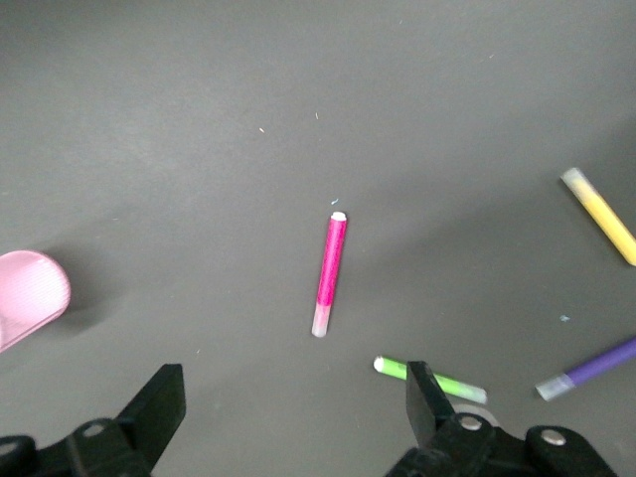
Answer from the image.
(1) Sighting down the gripper, is the pink marker at column 336, row 231 within 30 millimeters of that line? (Y/N)
Solution: N.
(2) Sideways adjustment for the light pink cup at column 34, row 283? In millimeters, please. Tell me briefly.
Solution: Approximately 288 millimeters left.
(3) How far am I from the yellow marker at column 614, row 229, measured at the fingertips? In millimeters, please. Tell me briefly.
Solution: About 398 millimeters from the yellow marker at column 614, row 229.
